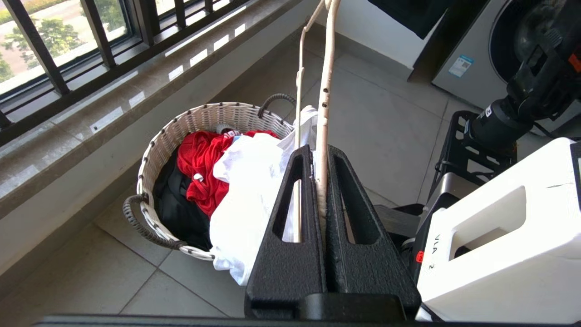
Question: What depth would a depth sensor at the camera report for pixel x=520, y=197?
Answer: approximately 35.1 cm

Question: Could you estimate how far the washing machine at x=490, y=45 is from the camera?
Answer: approximately 121.7 cm

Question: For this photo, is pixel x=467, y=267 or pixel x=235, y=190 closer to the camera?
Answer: pixel x=467, y=267

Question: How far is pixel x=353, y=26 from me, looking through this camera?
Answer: approximately 148.1 cm

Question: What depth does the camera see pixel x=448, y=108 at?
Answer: approximately 144.1 cm

